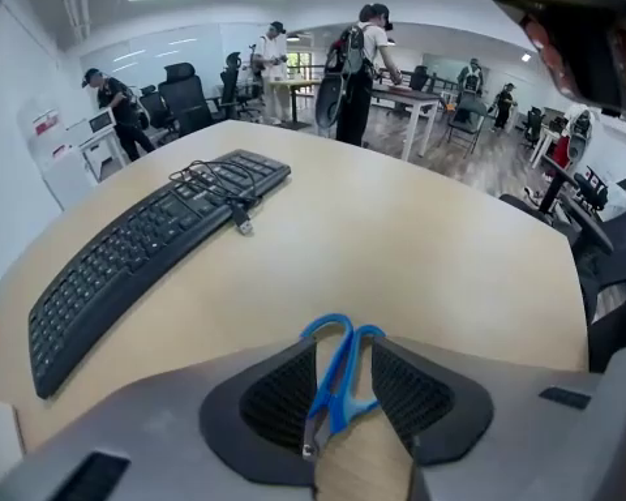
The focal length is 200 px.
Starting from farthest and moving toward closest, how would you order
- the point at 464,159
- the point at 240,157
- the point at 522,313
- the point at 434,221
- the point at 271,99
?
the point at 271,99, the point at 464,159, the point at 240,157, the point at 434,221, the point at 522,313

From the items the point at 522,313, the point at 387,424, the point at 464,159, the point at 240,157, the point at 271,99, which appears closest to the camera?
the point at 387,424

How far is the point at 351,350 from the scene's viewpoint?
0.424 feet

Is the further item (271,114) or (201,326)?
(271,114)

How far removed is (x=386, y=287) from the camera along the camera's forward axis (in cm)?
16.5

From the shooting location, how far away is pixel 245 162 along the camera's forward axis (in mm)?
297

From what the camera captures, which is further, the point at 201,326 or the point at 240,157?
the point at 240,157

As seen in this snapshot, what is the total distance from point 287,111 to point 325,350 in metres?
3.729

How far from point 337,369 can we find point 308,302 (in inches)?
2.30

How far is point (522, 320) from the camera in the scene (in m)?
0.121

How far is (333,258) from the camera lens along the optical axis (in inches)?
7.54

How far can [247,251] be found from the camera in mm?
205

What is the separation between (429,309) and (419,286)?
0.024 m

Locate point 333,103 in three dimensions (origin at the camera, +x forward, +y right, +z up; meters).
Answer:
(1.370, 0.131, 1.195)

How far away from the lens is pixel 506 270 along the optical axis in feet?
0.519

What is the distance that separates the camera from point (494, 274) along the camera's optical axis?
0.158 meters

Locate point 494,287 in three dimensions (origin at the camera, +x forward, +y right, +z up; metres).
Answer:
(0.149, 0.182, -0.040)

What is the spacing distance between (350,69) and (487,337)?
5.755ft

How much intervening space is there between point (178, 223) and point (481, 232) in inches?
14.77

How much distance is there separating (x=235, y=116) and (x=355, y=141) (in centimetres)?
144.9

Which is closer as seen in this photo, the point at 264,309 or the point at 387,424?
the point at 387,424

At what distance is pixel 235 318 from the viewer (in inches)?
6.20

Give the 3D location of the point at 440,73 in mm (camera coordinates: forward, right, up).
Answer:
(3070, 2866, 4253)
